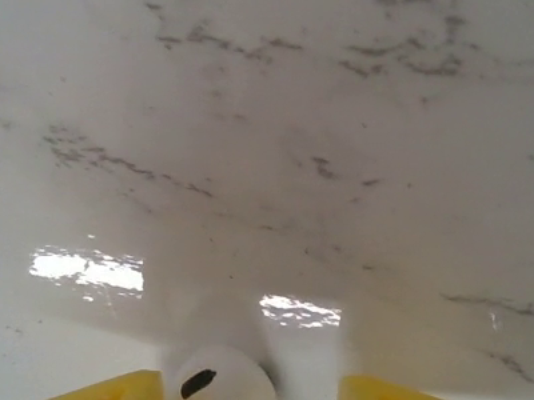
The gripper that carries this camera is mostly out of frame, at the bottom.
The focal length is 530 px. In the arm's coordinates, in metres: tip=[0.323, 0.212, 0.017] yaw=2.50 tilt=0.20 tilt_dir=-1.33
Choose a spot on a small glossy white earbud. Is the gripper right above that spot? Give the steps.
Small glossy white earbud: at (211, 390)
Where the gripper would land: (251, 392)
Error right in the image ≈ -0.007 m
Error up in the image ≈ 0.002 m
Image right, in the arm's axes = (cos(yaw), sin(yaw)) = (cos(2.50), sin(2.50)) = (-0.801, 0.598)
Image up, in the arm's axes = (-sin(yaw), cos(yaw)) = (-0.598, -0.801)
Move = error right * image right + error up * image up = -0.007 * (-0.801, 0.598) + 0.002 * (-0.598, -0.801) = (0.004, -0.006) m
New position = tip + move = (0.323, 0.212) + (0.004, -0.006) = (0.327, 0.206) m
Distance to move = sqrt(0.004^2 + (-0.006)^2) = 0.007 m
Lined up (within 0.02 m)? 0.007 < 0.02, so yes
